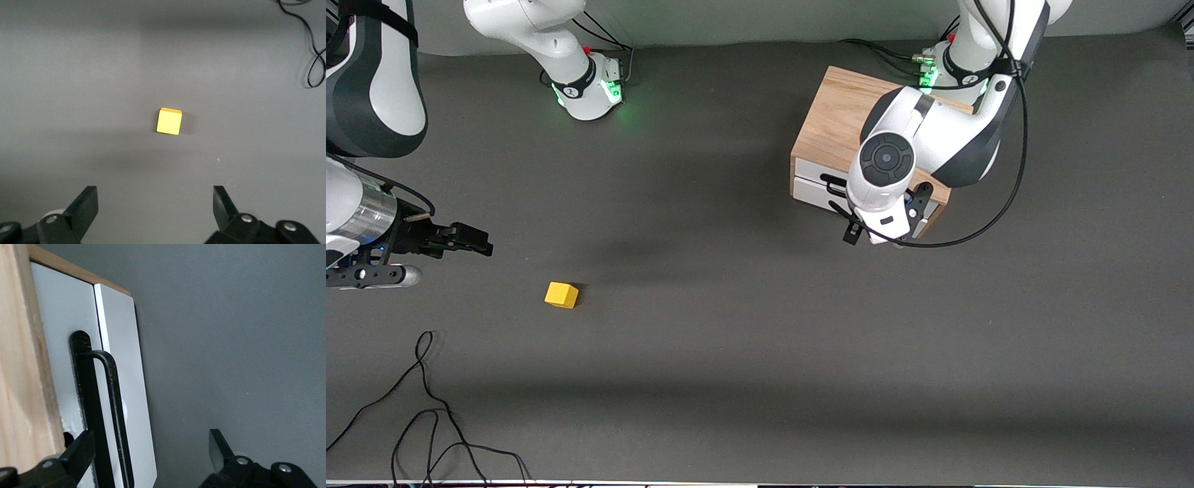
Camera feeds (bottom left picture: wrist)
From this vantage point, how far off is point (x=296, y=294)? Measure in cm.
27.9 centimetres
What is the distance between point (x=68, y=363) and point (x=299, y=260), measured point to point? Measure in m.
0.323 metres
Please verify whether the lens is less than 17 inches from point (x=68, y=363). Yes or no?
yes
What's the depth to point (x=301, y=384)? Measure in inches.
11.7 inches
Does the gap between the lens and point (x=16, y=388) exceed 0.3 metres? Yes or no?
no
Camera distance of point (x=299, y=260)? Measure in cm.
27.1 centimetres
